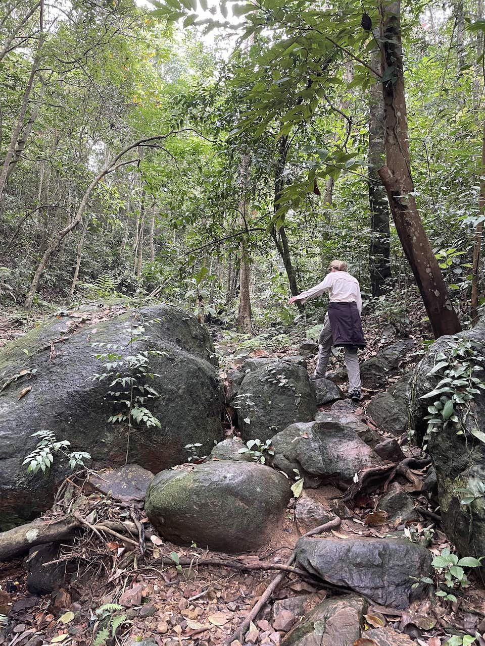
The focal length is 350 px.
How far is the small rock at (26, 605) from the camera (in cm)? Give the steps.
Opposite edges: (11, 609), (39, 599)
True span ~ 28.1 cm
Span in the image = sqrt((39 - 11)**2 + (609 - 599)**2) = 30 px
Depth = focal length * true span / span in the image = 350 * 28.1 / 30 = 327.8 cm
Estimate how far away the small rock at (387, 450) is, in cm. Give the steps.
Opposite edges: (385, 439), (397, 462)
True span ~ 28.6 cm
Span in the image = sqrt((397 - 385)**2 + (462 - 439)**2) = 26 px
Depth = focal length * true span / span in the image = 350 * 28.6 / 26 = 385.0 cm
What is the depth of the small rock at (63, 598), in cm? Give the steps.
Opposite edges: (61, 588), (61, 609)
True span ~ 19.9 cm
Span in the image = 609 - 588 = 21 px
Depth = focal length * true span / span in the image = 350 * 19.9 / 21 = 331.7 cm
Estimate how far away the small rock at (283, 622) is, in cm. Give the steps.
Opposite edges: (273, 621), (296, 621)
True span ~ 16.4 cm
Span in the image = 296 - 273 = 23 px
Depth = focal length * true span / span in the image = 350 * 16.4 / 23 = 249.6 cm
